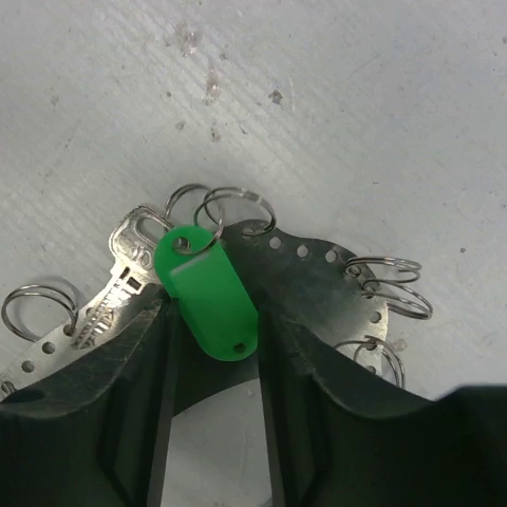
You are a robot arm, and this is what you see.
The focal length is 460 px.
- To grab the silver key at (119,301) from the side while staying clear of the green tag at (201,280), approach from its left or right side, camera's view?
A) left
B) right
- A) left
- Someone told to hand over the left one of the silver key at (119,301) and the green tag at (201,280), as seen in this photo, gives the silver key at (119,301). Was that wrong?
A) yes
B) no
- B) no
